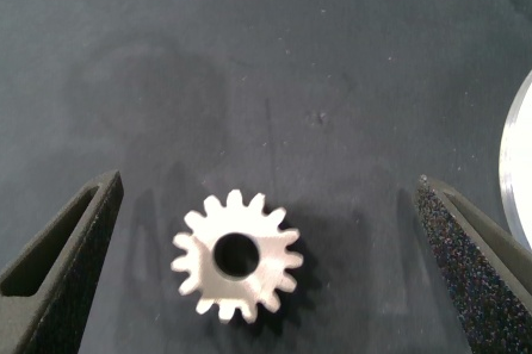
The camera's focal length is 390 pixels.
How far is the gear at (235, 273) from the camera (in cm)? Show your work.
True size ≈ 3.7 cm
Endpoints: (231, 317), (242, 202)
Size in pixels = sqrt((242 - 231)^2 + (317 - 202)^2) = 116 px
Distance = focal length * true size / size in pixels = 390 * 3.7 / 116 = 12.4 cm
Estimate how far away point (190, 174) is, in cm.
15.5
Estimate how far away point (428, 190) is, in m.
0.115
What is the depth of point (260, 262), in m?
0.125
